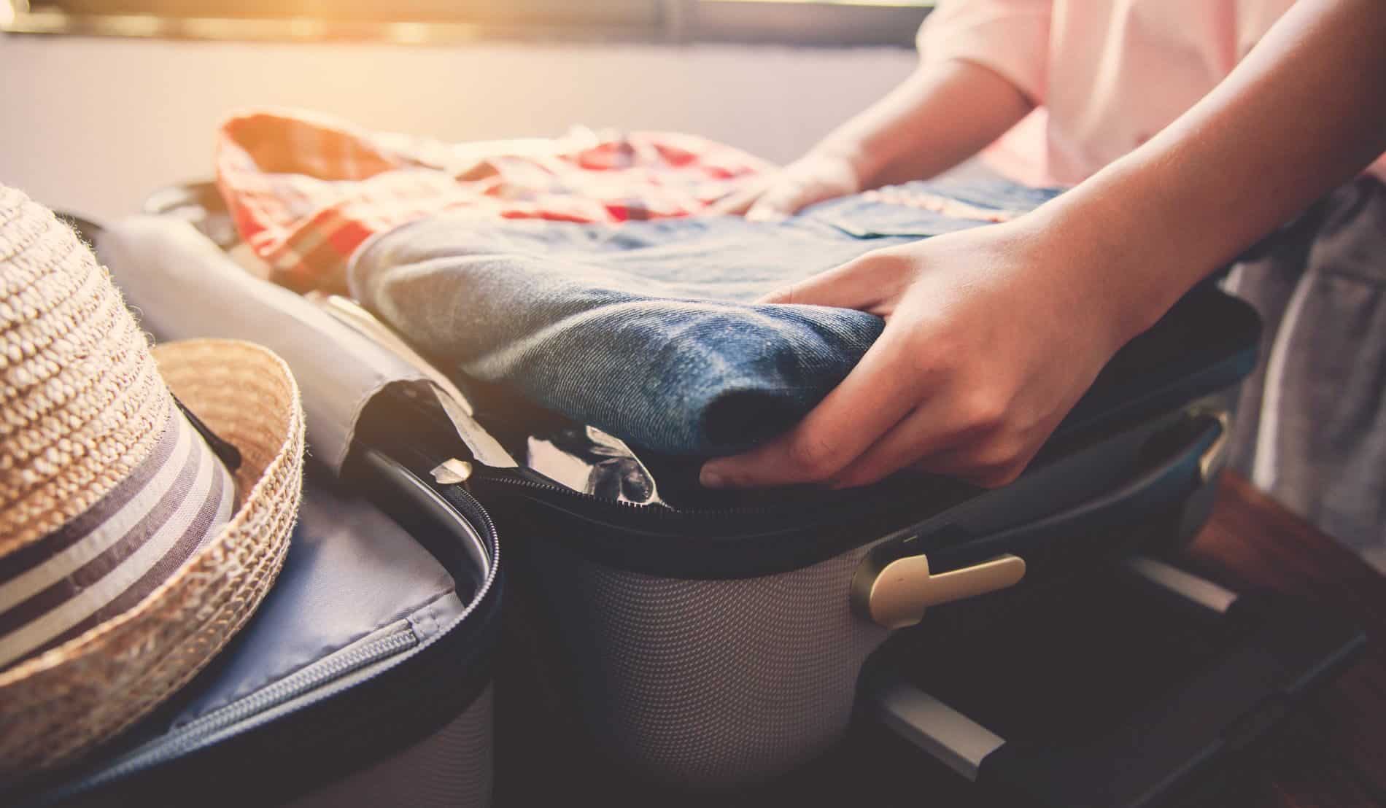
the suitcase latch depth from viewpoint (cm) = 39.1
the point at <325, 429> depth estimate (cm) = 41.0
estimated depth of the point at <1112, 225> (cm) = 39.0
spatial distance the suitcase latch at <923, 586> to the point at <1165, 187> (cm) = 20.0
the point at <963, 286> camera distance (cm) = 35.6
camera depth of the point at <1165, 187> (cm) = 39.9
distance from the point at <1112, 225> to the point at <325, 429> (cm) = 34.7
